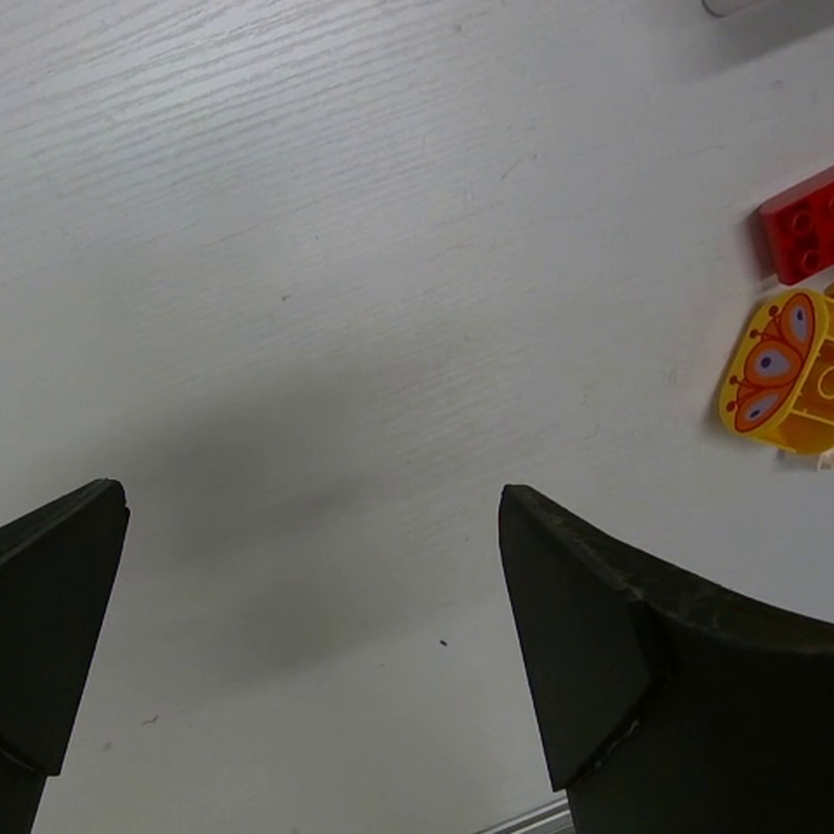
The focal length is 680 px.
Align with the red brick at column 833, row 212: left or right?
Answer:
Right, I think.
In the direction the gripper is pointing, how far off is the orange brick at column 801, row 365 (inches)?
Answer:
4.0 inches along the approach axis.
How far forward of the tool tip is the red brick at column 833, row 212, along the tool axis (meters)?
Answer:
Roughly 0.151 meters.
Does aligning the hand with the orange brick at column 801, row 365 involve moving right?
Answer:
yes
